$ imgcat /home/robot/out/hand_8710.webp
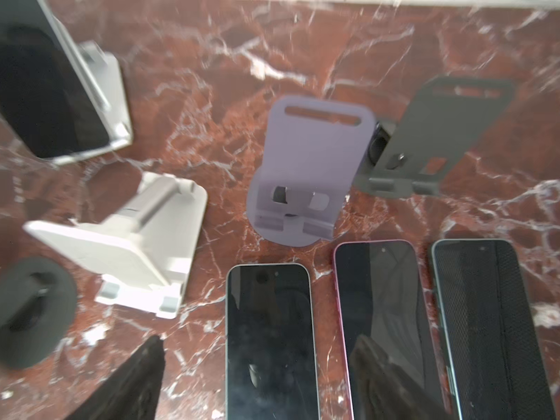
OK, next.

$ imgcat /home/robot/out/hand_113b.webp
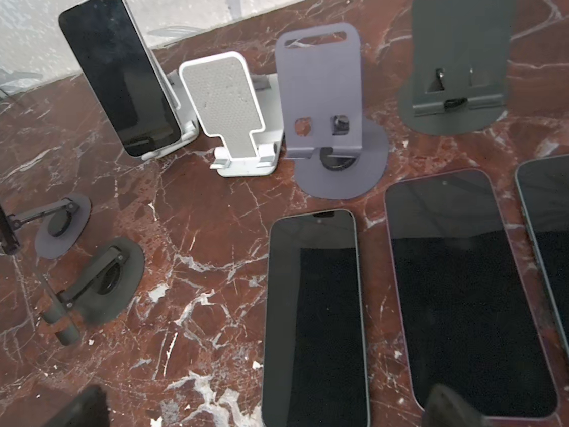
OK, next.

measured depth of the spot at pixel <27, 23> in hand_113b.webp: 56.6 centimeters
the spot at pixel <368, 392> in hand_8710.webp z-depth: 8.5 centimeters
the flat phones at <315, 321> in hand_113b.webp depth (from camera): 24.5 centimeters
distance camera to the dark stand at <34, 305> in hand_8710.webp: 18.2 centimeters
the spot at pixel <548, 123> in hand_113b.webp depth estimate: 26.3 centimeters
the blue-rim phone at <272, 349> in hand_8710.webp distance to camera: 19.2 centimeters
